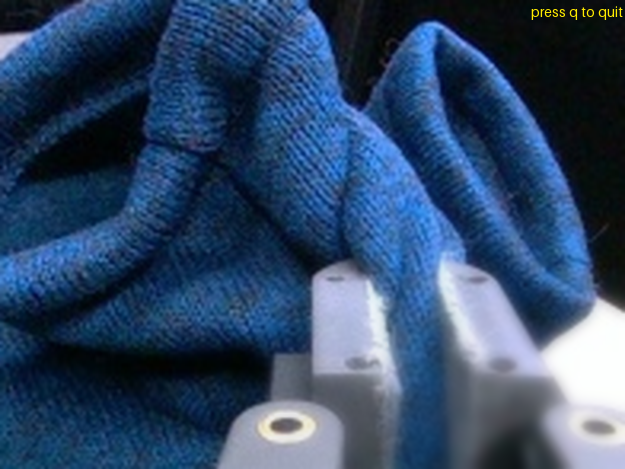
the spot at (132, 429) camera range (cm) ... 12.1
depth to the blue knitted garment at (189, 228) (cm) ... 12.3
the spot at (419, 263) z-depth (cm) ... 10.9
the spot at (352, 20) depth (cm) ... 172.2
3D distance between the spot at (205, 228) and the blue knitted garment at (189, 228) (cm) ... 0.3
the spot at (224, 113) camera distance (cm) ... 11.8
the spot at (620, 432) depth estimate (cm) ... 6.9
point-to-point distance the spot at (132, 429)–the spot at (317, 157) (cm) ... 5.7
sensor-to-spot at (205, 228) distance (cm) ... 12.3
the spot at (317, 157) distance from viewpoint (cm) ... 11.4
